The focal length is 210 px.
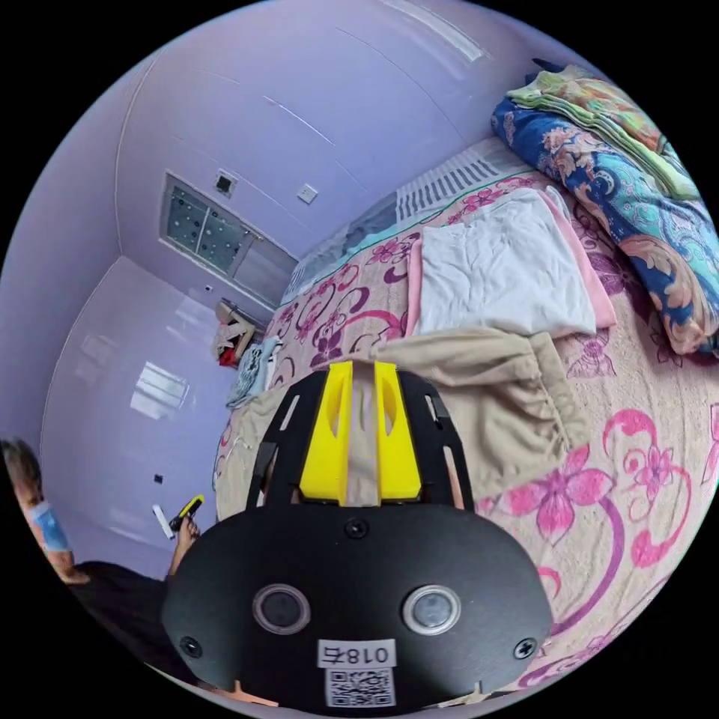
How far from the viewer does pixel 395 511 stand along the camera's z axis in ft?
0.157

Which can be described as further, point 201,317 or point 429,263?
point 201,317

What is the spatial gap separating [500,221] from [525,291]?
0.583 ft

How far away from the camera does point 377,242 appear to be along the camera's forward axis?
2.080 ft

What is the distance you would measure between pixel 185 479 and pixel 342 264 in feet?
8.674

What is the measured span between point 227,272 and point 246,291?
10.38 inches

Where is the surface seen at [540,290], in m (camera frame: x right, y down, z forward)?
(0.201, -0.087, 0.178)

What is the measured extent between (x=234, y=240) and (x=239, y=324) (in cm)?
97.3

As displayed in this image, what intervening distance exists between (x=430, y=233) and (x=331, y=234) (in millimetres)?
998

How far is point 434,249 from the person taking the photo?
1.146 feet

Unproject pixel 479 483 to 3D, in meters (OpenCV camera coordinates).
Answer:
(0.125, 0.123, 0.184)

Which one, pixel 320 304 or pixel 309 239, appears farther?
pixel 309 239

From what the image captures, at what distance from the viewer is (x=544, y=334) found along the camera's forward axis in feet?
0.527

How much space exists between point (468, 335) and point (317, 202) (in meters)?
1.201

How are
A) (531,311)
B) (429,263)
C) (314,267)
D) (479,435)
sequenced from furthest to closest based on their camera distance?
(314,267) > (429,263) > (479,435) > (531,311)

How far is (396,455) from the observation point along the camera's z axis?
0.069 m

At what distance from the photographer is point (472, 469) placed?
0.652 feet

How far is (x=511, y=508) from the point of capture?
0.485ft

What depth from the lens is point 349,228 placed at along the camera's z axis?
94.6 cm

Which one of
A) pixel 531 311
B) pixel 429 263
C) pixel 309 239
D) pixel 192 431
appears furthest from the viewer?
pixel 192 431

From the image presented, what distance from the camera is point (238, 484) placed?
1.758 feet

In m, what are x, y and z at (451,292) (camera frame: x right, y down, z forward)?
(0.130, -0.108, 0.280)

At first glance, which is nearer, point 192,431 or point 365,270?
point 365,270
